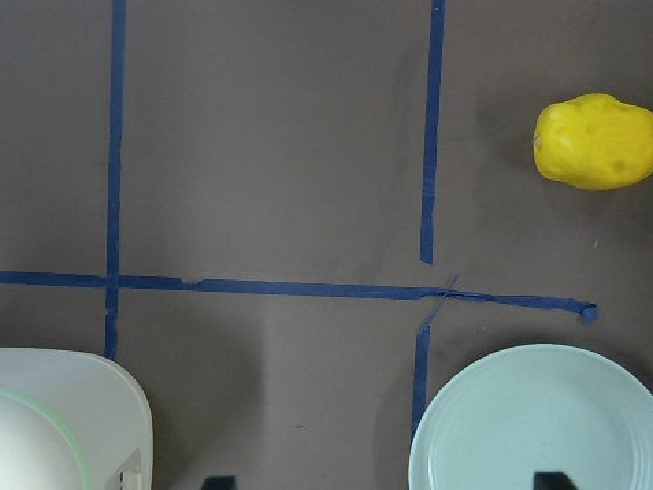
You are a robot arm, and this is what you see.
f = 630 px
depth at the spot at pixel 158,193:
19.5in
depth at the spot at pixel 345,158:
19.1in
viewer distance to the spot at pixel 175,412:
19.7in
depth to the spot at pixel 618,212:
18.7in
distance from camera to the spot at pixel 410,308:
19.2in
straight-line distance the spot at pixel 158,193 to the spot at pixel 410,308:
8.4in
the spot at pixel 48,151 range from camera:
19.7in
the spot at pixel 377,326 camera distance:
19.3in
